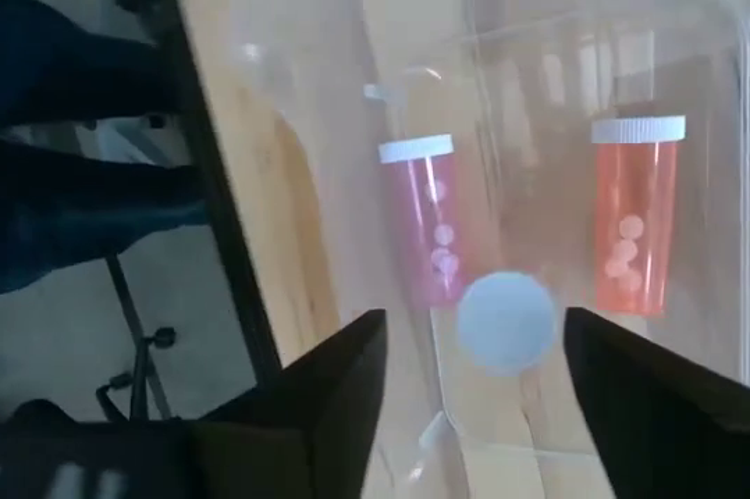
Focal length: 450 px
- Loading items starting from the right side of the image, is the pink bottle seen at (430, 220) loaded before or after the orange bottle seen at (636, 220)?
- After.
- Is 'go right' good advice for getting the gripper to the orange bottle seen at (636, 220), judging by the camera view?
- Yes.
